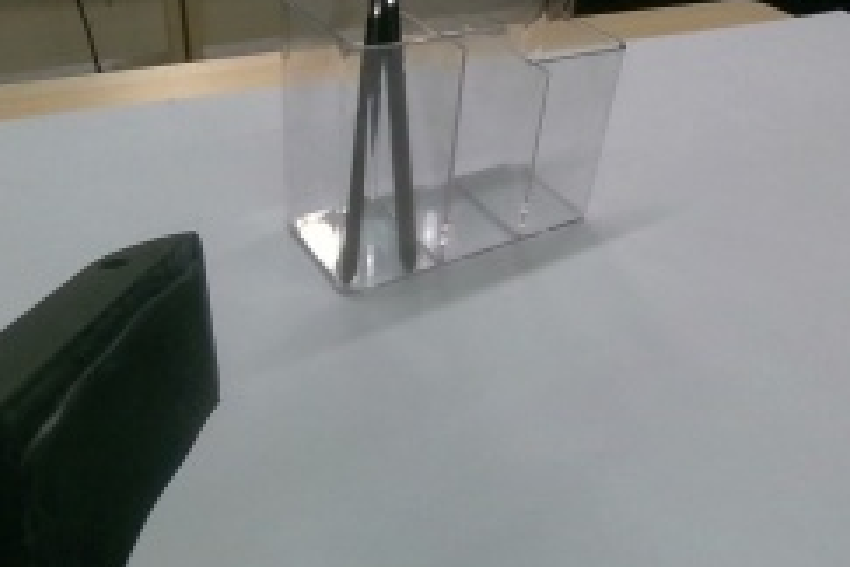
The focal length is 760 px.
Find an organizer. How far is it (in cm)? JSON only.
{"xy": [438, 169], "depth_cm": 27.9}
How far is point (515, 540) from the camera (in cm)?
21.1
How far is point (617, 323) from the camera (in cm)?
29.5
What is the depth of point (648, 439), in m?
0.25
